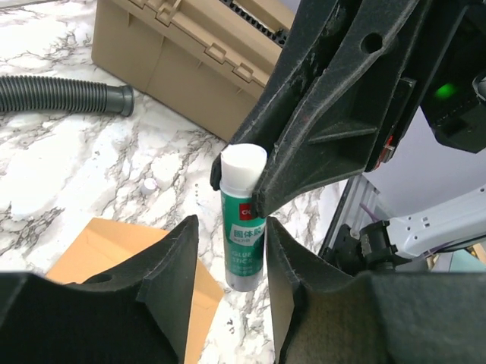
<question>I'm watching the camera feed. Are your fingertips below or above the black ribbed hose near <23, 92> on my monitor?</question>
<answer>below</answer>
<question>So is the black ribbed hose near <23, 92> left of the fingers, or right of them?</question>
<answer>left</answer>
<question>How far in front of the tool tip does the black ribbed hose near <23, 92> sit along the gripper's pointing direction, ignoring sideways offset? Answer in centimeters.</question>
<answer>27.4</answer>
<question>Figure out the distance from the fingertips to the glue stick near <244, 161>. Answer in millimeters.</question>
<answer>47</answer>
